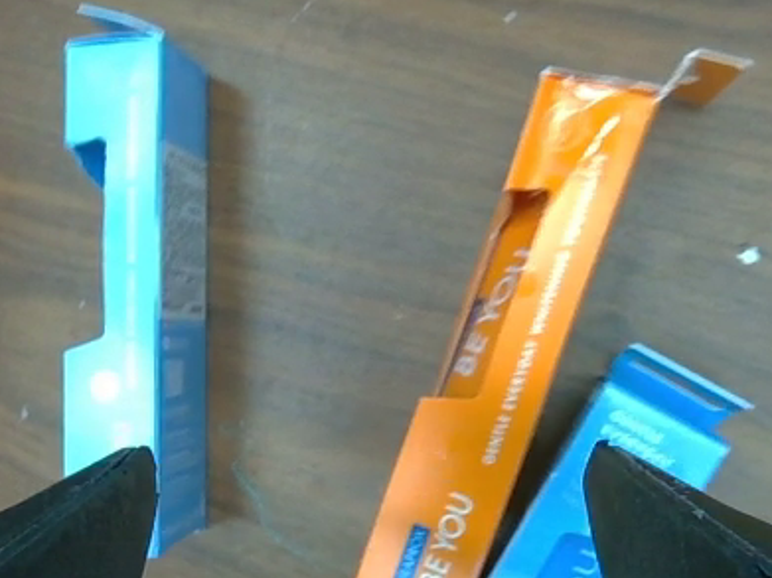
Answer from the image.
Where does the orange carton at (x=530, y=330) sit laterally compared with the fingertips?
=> Roughly 1.7 in to the right.
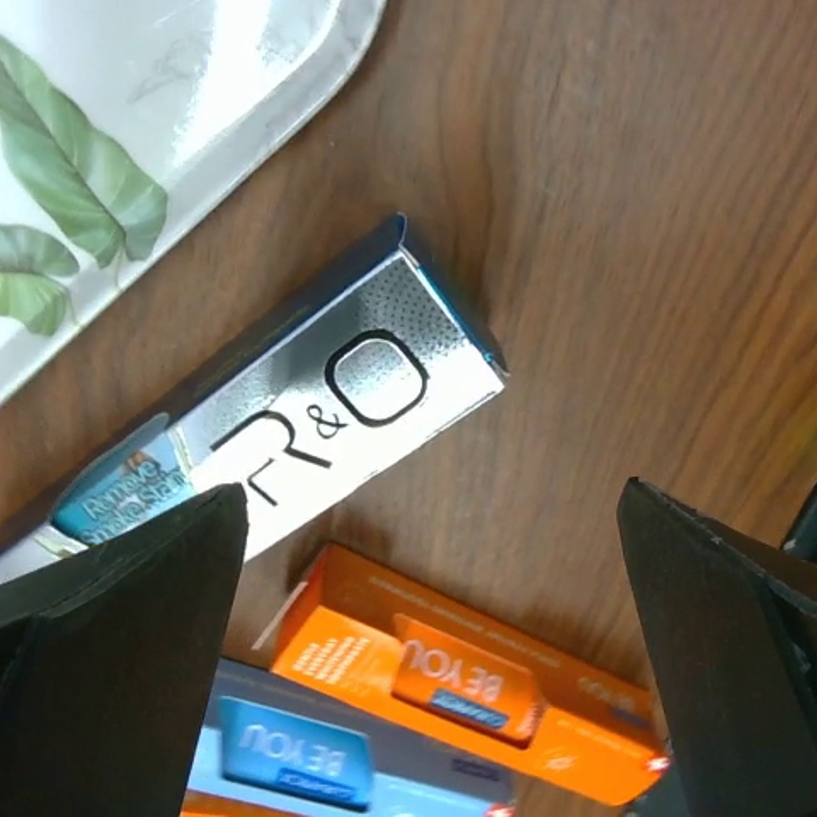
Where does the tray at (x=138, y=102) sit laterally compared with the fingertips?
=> Roughly 3.1 in to the left.
